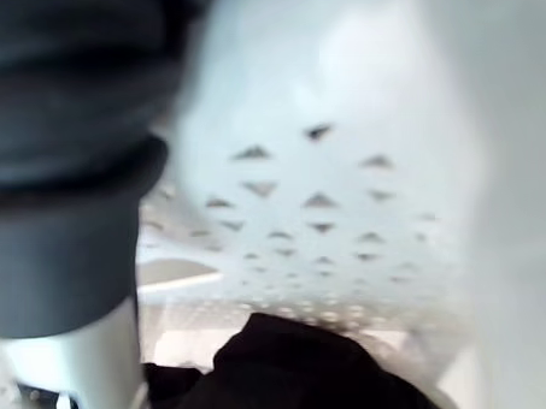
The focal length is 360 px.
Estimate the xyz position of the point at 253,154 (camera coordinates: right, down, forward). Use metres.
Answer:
(-0.004, -0.010, 0.070)

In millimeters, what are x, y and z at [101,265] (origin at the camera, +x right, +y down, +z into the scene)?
(-29, 10, 59)

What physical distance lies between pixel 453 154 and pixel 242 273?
8.6cm

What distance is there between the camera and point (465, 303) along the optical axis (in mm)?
106

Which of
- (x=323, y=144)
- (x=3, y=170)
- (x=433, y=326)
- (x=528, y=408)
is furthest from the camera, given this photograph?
(x=433, y=326)

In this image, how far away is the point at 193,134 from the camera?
2.68 inches

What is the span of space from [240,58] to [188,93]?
0.012 meters

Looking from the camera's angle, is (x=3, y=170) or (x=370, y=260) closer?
(x=3, y=170)

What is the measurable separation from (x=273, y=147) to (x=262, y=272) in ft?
0.231

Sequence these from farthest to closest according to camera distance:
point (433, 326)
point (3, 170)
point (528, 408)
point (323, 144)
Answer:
point (433, 326)
point (528, 408)
point (323, 144)
point (3, 170)

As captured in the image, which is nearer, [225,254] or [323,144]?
[323,144]

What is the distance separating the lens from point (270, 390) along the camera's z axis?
154 millimetres

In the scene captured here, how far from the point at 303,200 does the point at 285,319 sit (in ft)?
0.379

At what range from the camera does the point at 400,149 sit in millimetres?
66

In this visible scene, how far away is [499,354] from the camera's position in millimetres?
100

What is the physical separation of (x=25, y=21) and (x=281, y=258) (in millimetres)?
90

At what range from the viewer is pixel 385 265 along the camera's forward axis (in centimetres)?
10.8

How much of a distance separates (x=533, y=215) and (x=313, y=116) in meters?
0.047

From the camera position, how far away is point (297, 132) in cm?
6.5

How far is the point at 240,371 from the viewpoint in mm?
161

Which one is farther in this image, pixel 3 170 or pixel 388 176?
pixel 388 176

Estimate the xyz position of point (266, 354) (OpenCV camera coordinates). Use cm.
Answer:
(-0.3, 7.0, 16.9)

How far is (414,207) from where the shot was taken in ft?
0.259
